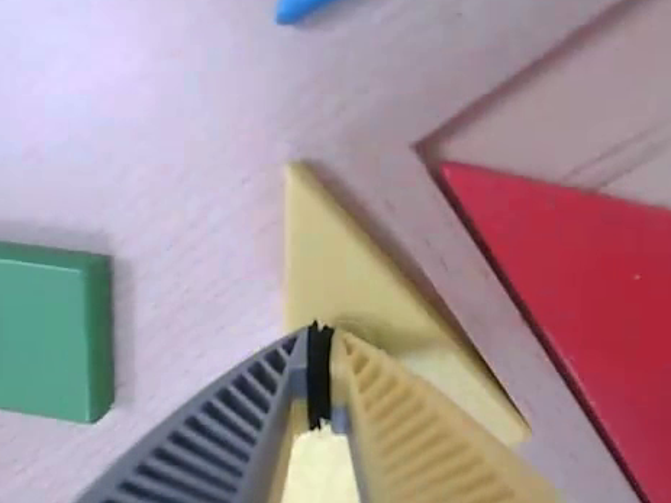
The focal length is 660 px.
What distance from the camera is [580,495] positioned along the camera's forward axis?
133 mm

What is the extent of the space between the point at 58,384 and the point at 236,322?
0.04 meters

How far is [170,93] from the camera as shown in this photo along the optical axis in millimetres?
124

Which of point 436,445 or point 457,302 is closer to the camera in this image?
point 436,445

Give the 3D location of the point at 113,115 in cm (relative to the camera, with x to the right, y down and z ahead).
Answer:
(-4.2, -2.6, 12.6)

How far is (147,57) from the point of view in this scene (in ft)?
0.40

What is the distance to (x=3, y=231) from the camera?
0.14 meters

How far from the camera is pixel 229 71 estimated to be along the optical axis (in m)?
0.12

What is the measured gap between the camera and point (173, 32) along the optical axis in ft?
0.40

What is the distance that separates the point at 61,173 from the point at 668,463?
131 mm

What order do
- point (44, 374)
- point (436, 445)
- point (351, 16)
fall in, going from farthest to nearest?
point (44, 374), point (351, 16), point (436, 445)

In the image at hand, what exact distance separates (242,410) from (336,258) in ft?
0.12

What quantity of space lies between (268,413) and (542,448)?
6.2 cm

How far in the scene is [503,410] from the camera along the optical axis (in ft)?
0.43

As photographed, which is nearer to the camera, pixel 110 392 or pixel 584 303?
pixel 584 303

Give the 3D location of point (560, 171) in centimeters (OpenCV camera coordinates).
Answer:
(4.0, -1.4, 11.6)

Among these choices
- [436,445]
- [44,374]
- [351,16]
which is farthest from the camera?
[44,374]

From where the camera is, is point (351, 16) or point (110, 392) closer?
point (351, 16)

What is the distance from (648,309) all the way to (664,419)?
0.075ft

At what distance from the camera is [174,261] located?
13.3 cm

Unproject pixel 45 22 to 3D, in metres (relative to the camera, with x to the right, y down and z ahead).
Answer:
(-0.053, -0.042, 0.124)

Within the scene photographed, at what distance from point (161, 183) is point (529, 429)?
87 millimetres

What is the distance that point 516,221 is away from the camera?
0.12m
